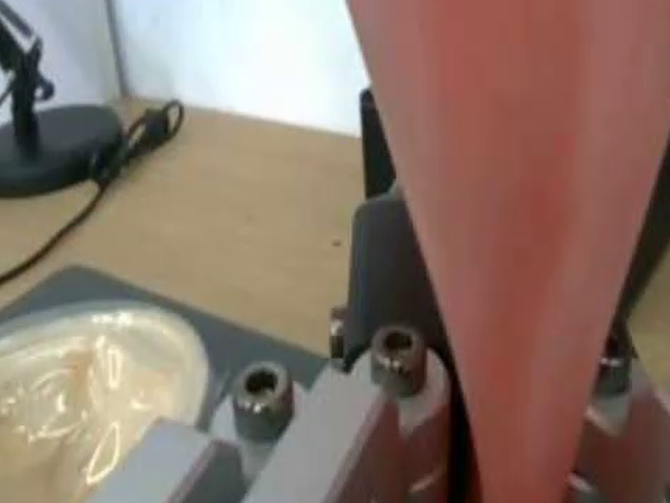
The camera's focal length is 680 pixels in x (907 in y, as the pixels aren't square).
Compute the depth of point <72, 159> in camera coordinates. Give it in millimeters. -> 669 mm
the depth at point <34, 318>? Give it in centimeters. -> 34.8 cm
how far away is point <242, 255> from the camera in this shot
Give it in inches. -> 21.2 in
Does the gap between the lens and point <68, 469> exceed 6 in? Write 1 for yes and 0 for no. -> 1
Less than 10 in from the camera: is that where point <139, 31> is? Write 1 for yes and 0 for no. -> 0
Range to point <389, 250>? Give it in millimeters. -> 125 mm
